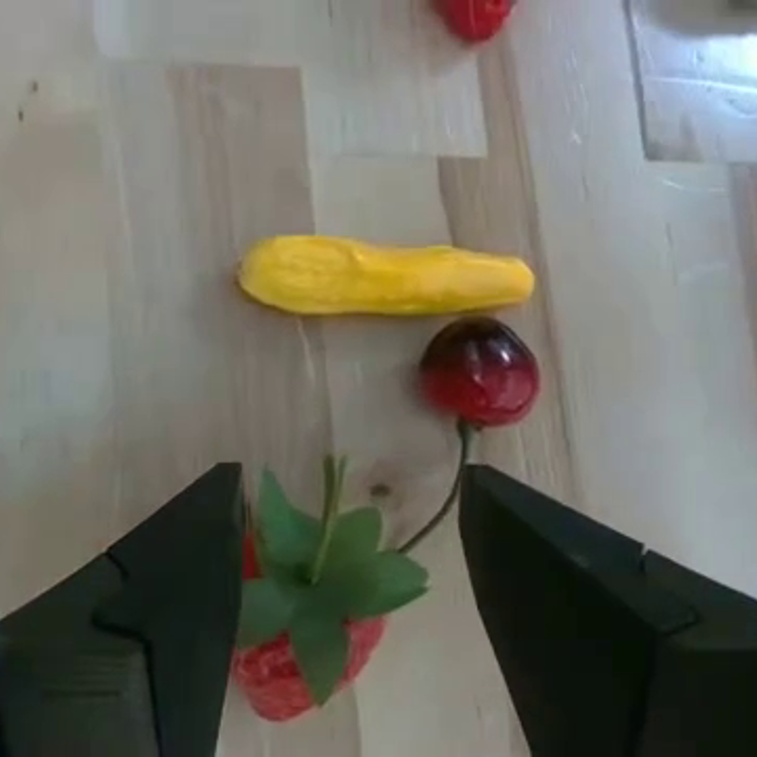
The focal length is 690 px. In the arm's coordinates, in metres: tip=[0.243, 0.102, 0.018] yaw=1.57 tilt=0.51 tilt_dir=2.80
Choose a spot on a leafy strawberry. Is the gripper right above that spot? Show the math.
Leafy strawberry: at (308, 619)
Spot straight below the gripper: (327, 485)
Offset right in the image ≈ -0.009 m
Offset up in the image ≈ -0.021 m
Image right, in the arm's axes = (cos(yaw), sin(yaw)) = (cos(1.57), sin(1.57)) = (0.001, 1.000)
Image up, in the arm's axes = (-sin(yaw), cos(yaw)) = (-1.000, 0.001)
Move = offset right × image right + offset up × image up = -0.009 × (0.001, 1.000) + (-0.021) × (-1.000, 0.001) = (0.021, -0.009) m
New position = tip + move = (0.243, 0.102) + (0.021, -0.009) = (0.264, 0.093) m
Distance to move = √(0.021² + (-0.009)²) = 0.023 m
Lined up (within 0.02 m)? 0.023 ≥ 0.02, so no
